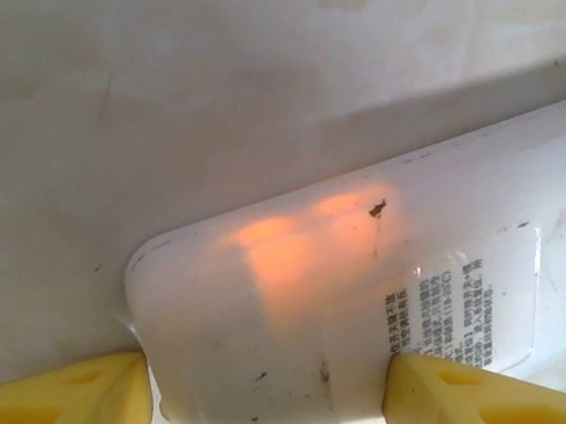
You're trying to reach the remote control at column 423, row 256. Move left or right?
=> Right
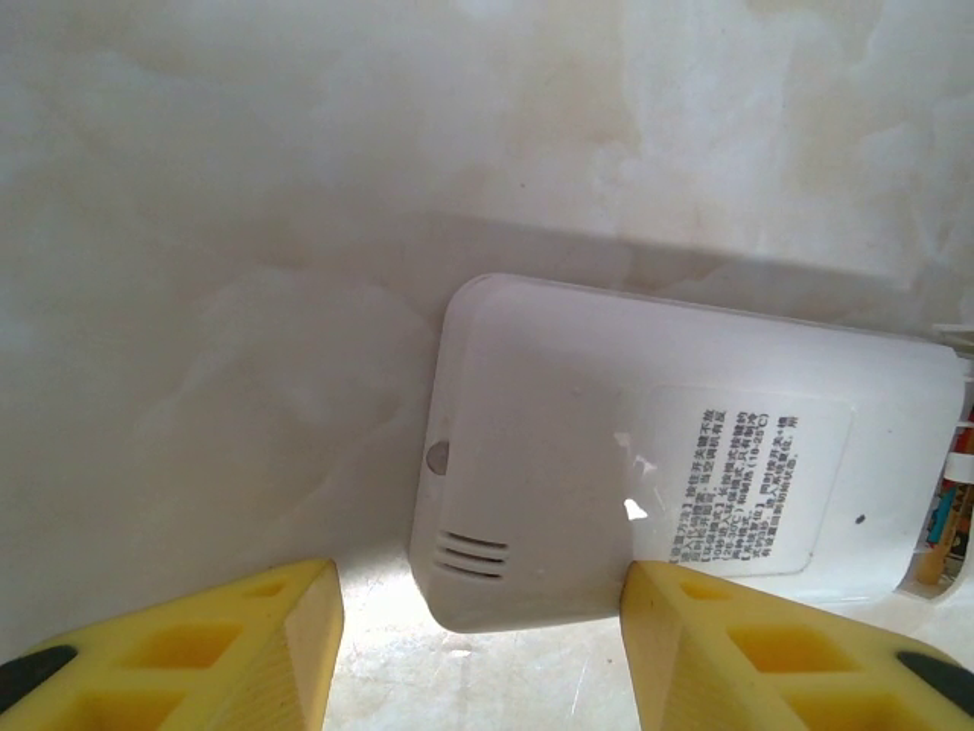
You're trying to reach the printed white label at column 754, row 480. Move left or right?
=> Right
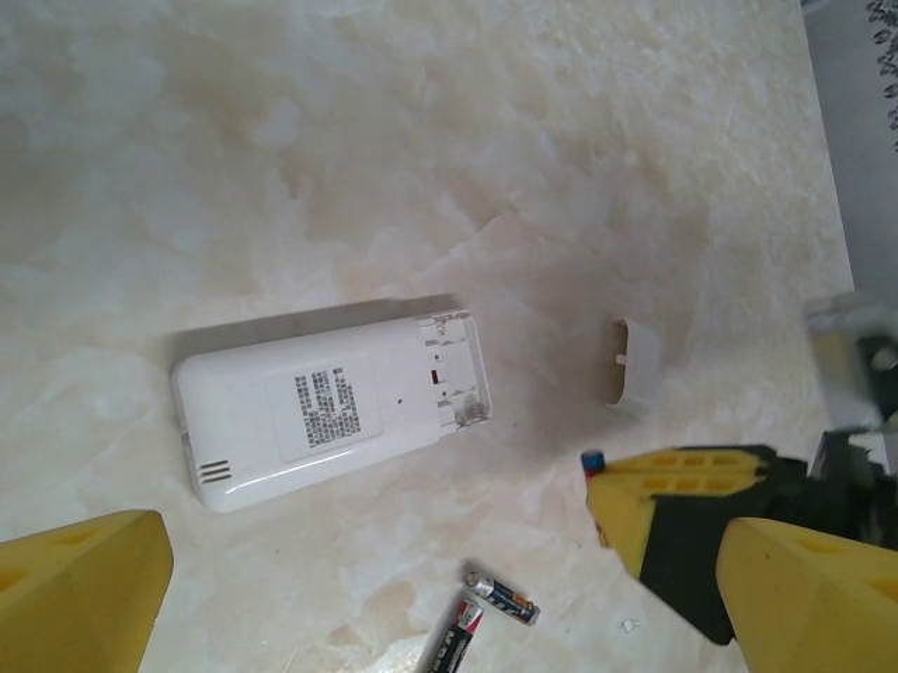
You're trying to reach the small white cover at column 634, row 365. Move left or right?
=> Right
